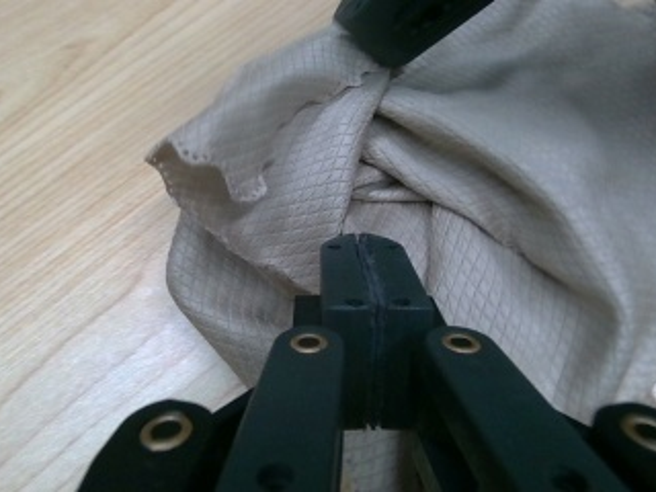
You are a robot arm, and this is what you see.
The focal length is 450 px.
Query: Range to the beige cloth at (515, 206)?
Result: 109 mm
Query: Less than 50 mm between the lens and the point at (507, 179)?
Result: no
Query: What's the distance from my viewpoint to the point at (183, 357)?
Result: 116 mm
Query: What's the camera depth reading for the point at (644, 25)?
Result: 162 mm
Query: Find the real distance, not the image one, between the point at (544, 331) and the beige cloth at (515, 206).
Result: 30 mm
Query: How long would a straight line from the point at (507, 179) to the point at (183, 357) be?
Result: 93 mm
Query: Which object lies further away from the lens, the point at (351, 66) or the point at (52, 201)?
Result: the point at (52, 201)
Query: If I drew a straight line from the point at (351, 66) to the point at (300, 136), how long would it be?
Result: 22 mm
